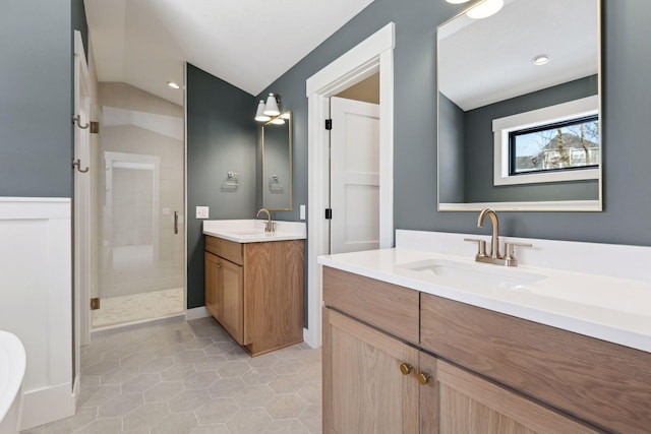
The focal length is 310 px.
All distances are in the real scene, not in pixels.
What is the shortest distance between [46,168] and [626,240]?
2430 mm

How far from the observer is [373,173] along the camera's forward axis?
8.74ft

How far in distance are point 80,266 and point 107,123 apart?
1.53 meters

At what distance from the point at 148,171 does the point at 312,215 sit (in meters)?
2.00

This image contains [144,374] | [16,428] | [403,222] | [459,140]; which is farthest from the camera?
[144,374]

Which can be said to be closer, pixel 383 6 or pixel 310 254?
pixel 383 6

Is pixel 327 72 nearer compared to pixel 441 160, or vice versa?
pixel 441 160

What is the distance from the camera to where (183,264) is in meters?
3.08

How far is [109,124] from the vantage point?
9.96 ft

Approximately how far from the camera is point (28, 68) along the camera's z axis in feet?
5.02

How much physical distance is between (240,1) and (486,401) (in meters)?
2.49

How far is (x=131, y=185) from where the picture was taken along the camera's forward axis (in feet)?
10.5

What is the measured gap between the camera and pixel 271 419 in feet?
5.15

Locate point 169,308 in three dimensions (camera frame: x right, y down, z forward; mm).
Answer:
(-1582, 928, 3139)

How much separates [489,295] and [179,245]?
332 cm

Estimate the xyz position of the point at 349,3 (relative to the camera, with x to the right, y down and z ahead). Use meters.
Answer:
(0.15, -1.32, 1.92)

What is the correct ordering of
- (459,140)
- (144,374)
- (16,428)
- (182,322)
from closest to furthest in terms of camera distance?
1. (16,428)
2. (459,140)
3. (144,374)
4. (182,322)

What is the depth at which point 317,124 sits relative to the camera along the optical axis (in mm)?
2398

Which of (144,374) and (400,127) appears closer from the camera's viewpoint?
(400,127)

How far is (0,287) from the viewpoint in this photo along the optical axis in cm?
149

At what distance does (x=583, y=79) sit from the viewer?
3.34ft

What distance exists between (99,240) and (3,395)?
3095mm

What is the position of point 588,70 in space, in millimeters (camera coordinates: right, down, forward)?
(849, -473, 1000)
